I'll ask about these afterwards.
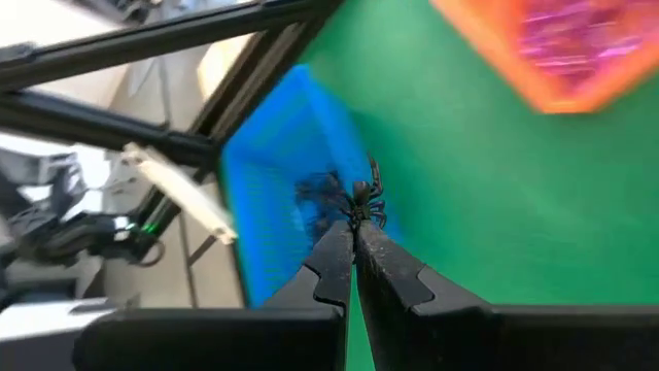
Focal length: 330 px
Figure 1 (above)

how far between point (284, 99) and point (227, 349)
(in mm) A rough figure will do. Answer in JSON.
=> {"answer_mm": 245}
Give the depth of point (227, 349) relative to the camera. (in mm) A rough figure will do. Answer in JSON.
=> {"answer_mm": 34}
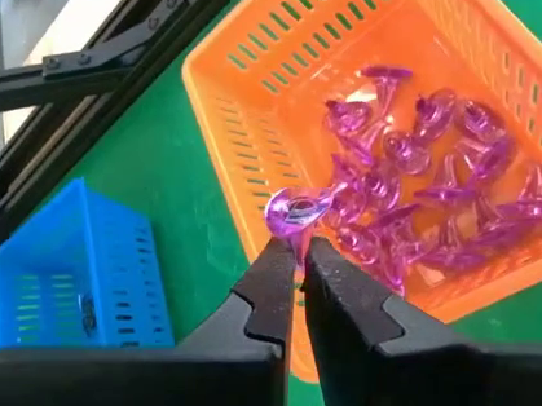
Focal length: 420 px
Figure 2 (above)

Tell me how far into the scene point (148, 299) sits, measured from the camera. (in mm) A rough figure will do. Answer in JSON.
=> {"answer_mm": 247}
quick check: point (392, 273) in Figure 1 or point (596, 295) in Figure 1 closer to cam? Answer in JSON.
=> {"answer": "point (392, 273) in Figure 1"}
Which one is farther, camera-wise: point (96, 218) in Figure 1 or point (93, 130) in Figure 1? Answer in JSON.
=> {"answer": "point (96, 218) in Figure 1"}
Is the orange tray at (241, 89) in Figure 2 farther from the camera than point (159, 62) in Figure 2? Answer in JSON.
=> {"answer": false}
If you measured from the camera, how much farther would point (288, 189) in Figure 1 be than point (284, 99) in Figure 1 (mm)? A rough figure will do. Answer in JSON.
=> {"answer_mm": 49}
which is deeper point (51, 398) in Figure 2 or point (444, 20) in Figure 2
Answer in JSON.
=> {"answer": "point (444, 20) in Figure 2"}
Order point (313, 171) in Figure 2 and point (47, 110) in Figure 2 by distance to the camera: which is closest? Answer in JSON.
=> {"answer": "point (313, 171) in Figure 2"}
